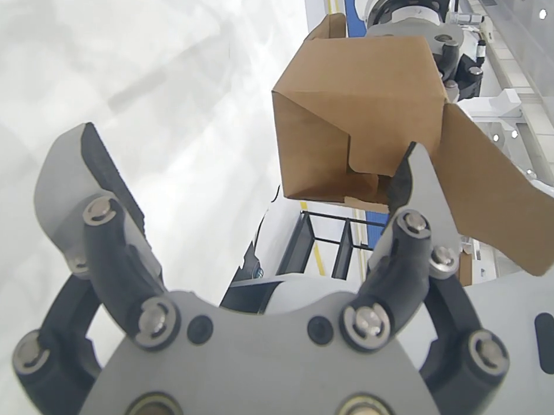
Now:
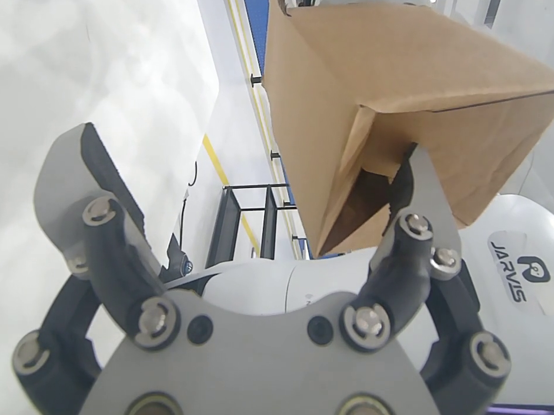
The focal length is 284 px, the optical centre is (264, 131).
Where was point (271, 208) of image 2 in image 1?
[347, 244]
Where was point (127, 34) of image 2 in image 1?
[250, 52]
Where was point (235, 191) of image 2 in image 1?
[312, 218]
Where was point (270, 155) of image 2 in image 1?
hidden
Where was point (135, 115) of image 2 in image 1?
[246, 116]
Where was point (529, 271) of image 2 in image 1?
out of view
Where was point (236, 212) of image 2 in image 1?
[309, 239]
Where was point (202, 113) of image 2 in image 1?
hidden
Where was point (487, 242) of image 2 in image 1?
out of view
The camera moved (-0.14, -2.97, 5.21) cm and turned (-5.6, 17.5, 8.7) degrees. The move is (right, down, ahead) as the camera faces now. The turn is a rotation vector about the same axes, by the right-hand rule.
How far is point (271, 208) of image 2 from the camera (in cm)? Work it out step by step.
In image 1: (347, 244)
Lens distortion: small
Without the rotation = (347, 244) rotated by (5.6, -17.5, -8.7) degrees = (270, 202)
Disparity in y = 202 - 208 = -6 px, too small to triangulate
Depth: about 225.0 cm
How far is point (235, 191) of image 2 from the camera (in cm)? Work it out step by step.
In image 1: (312, 218)
Lens distortion: small
Without the rotation = (312, 218) rotated by (5.6, -17.5, -8.7) degrees = (235, 186)
Disparity in y = 186 - 191 = -5 px, too small to triangulate
Depth: about 255.6 cm
